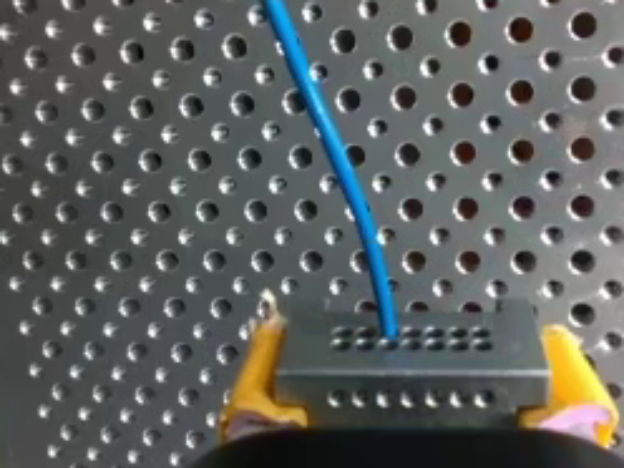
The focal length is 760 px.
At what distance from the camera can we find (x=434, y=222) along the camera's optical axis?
272 millimetres

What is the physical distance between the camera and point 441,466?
8.1cm

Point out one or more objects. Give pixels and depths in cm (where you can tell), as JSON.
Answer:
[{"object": "thin blue cable", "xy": [318, 117]}, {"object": "dark grey connector block", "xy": [413, 353], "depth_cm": 11.4}]

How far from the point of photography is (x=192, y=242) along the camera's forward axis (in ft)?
1.004

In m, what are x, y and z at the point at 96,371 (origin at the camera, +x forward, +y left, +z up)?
(0.337, 0.091, -0.059)

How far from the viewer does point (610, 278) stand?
0.258 meters

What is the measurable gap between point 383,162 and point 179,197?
3.24 inches

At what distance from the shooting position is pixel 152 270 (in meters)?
0.314

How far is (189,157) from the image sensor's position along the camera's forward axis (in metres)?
0.295

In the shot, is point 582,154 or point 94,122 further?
point 94,122

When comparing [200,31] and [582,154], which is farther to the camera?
[200,31]

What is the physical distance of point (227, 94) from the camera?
282 millimetres

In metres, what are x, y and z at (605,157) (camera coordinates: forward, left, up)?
(0.247, -0.099, 0.026)

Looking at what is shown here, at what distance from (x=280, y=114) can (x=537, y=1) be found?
0.098 meters

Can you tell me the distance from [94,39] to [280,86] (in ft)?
0.239

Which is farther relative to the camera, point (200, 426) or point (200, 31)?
point (200, 426)

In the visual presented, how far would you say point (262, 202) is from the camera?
11.55 inches

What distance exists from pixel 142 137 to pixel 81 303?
0.080m
